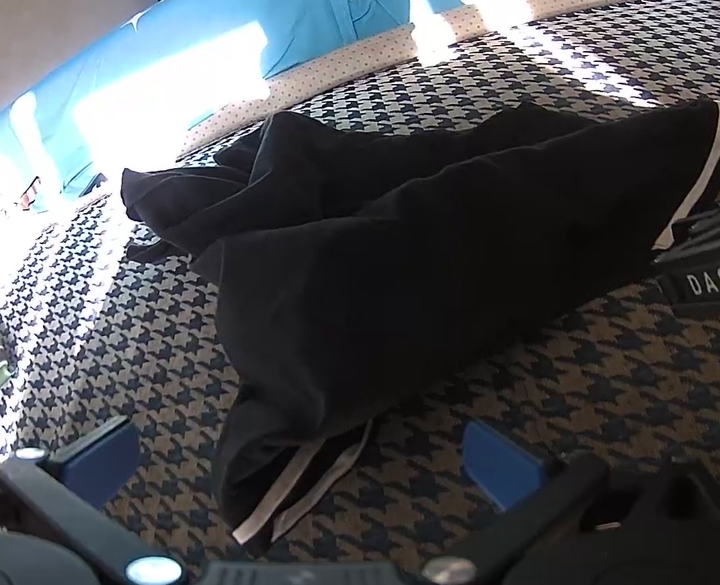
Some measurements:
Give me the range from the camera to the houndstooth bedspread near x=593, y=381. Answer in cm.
21.8 centimeters

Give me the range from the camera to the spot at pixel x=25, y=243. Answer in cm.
56.8 centimeters

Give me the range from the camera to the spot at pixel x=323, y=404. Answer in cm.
18.8 centimeters

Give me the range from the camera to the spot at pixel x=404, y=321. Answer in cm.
21.4 centimeters

